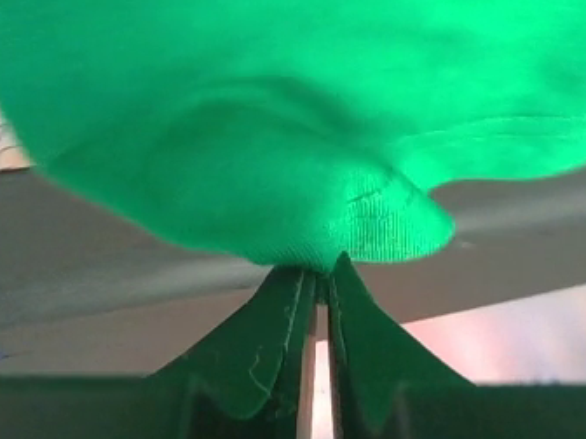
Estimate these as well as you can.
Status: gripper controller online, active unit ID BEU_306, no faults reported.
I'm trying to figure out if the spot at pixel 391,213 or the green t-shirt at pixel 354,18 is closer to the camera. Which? the green t-shirt at pixel 354,18
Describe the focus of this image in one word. Blurry
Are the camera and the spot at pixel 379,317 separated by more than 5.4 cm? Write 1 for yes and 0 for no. 1
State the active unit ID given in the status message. The ID is BEU_306.
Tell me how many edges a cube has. A cube has 12 edges.
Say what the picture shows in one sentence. A close-up view from a gripper shows its two dark fingers at a piece of bright green fabric, with a blurry grey surface behind it.
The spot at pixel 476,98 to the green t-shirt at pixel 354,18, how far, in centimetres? approximately 4.4 cm
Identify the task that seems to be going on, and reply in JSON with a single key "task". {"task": "handling a piece of green fabric with a gripper"}
